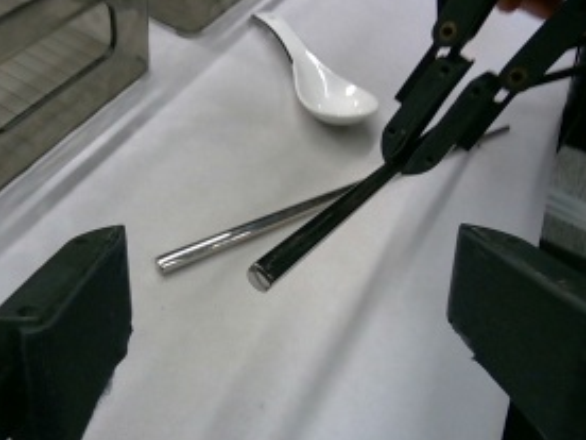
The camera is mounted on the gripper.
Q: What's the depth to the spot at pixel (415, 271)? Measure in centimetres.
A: 22.8
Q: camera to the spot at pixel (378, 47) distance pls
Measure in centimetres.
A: 33.7
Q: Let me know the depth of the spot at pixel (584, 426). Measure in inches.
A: 2.8
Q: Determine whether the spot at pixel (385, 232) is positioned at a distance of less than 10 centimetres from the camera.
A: No
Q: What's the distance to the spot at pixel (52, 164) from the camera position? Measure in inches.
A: 8.6
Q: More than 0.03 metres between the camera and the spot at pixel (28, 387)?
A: Yes
